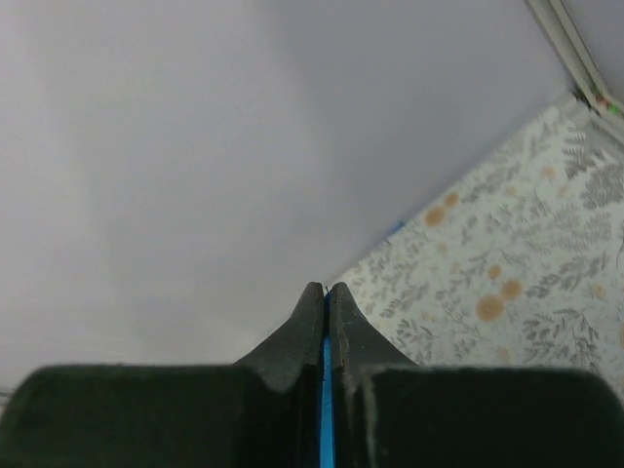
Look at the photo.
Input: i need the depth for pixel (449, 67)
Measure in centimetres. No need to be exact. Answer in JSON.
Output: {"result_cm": 59}
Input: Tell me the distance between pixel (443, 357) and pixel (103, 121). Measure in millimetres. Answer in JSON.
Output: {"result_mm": 569}
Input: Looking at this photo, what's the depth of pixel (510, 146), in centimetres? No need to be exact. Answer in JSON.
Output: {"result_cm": 67}
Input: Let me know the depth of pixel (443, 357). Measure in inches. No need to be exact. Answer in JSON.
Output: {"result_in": 24}
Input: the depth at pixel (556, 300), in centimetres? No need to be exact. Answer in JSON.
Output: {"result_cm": 52}
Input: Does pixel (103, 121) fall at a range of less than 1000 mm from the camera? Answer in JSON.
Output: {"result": true}
